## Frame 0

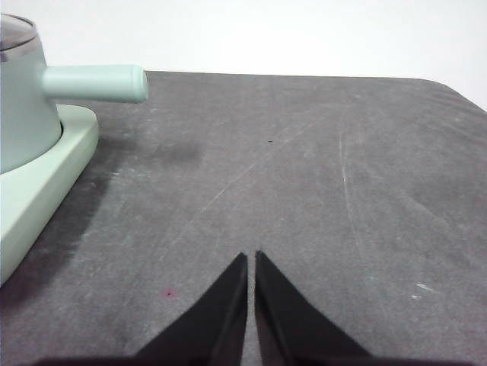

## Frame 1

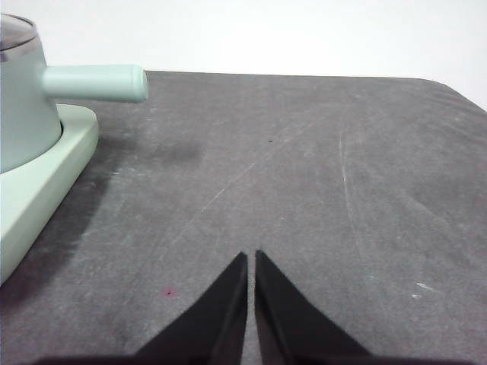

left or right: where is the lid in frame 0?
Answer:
left
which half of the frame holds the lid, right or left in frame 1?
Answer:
left
